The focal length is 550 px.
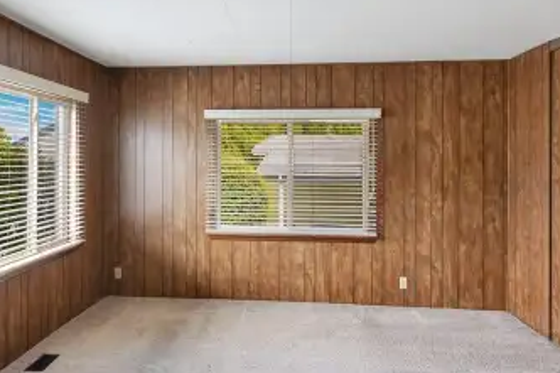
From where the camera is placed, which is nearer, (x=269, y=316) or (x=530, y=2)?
(x=530, y=2)

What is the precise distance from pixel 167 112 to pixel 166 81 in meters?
0.29

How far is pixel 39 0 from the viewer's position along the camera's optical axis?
289cm

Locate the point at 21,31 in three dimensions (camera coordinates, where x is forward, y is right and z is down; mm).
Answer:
(3447, -1723, -1033)

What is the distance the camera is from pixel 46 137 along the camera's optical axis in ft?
12.9

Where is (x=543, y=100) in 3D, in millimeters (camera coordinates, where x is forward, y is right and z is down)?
(4388, 1958, -658)

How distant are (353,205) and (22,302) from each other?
2.95m

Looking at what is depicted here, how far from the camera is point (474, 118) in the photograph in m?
5.10

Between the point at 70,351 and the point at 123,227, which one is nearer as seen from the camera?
the point at 70,351

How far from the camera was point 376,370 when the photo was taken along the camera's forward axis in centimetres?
366

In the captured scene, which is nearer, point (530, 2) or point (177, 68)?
point (530, 2)

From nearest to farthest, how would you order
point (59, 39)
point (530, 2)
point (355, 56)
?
point (530, 2) < point (59, 39) < point (355, 56)

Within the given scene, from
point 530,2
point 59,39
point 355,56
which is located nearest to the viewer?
point 530,2

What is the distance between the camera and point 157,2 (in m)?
2.98

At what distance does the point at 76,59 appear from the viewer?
4364 mm

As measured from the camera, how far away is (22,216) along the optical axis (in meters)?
3.61

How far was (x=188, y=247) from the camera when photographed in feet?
17.2

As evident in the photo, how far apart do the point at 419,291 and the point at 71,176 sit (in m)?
3.22

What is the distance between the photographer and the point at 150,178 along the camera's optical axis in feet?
17.0

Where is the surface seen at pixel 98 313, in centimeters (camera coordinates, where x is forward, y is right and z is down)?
(465, -156, 108)

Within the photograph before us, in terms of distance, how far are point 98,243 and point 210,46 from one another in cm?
212

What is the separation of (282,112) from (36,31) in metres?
2.27

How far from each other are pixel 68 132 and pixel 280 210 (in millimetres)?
2074
